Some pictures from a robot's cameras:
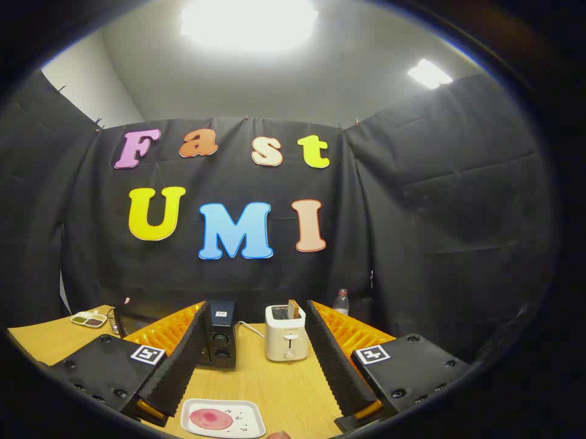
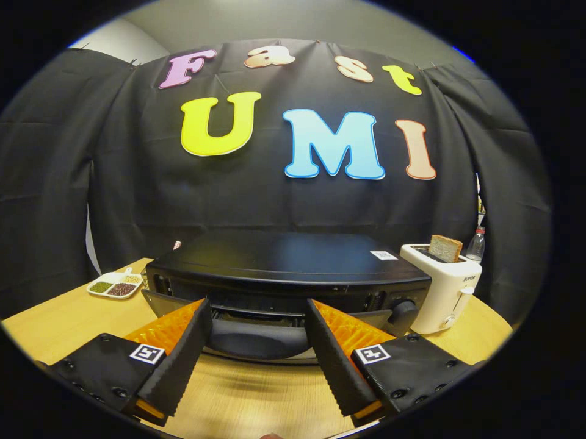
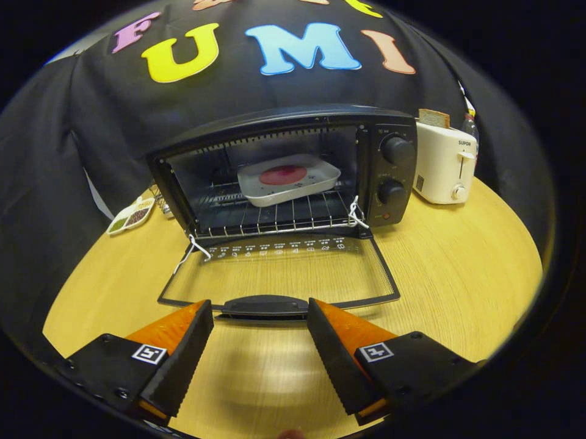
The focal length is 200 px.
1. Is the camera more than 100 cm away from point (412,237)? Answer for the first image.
no
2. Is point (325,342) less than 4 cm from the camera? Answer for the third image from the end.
no
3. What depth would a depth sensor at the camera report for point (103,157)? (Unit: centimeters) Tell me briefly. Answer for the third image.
The image puts point (103,157) at a depth of 51.9 cm.
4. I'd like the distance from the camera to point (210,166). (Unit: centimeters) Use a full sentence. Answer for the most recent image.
Relative to the camera, point (210,166) sits at a depth of 34.8 cm.
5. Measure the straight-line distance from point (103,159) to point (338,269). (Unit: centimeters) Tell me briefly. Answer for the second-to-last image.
The distance of point (103,159) from point (338,269) is about 107.4 cm.
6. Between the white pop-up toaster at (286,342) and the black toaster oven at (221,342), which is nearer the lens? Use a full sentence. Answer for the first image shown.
The nearer to the camera, of the black toaster oven at (221,342) and the white pop-up toaster at (286,342), is the black toaster oven.
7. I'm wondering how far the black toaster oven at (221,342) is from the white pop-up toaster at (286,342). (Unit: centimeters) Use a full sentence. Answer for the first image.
The segment joining the white pop-up toaster at (286,342) and the black toaster oven at (221,342) has a length of 17.2 cm.
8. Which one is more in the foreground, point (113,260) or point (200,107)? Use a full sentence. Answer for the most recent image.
Looking at point (113,260) and point (200,107), what sits nearer the lens is point (113,260).
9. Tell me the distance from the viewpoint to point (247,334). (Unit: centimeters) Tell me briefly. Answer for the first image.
Looking through the camera, point (247,334) is about 59.3 cm away.
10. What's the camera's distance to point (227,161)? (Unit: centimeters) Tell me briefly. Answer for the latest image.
In camera coordinates, point (227,161) has a depth of 39.6 cm.
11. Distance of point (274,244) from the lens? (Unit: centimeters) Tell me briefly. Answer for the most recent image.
Along the camera's viewing axis, point (274,244) is 27.4 cm out.
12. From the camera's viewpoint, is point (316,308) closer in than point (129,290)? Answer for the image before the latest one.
yes
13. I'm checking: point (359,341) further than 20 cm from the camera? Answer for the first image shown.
no
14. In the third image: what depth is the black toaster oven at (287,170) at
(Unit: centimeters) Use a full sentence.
The black toaster oven at (287,170) has a depth from the camera of 32.1 cm.
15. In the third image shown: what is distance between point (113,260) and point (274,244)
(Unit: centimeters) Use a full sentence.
The direct distance between point (113,260) and point (274,244) works out to 35.9 cm.
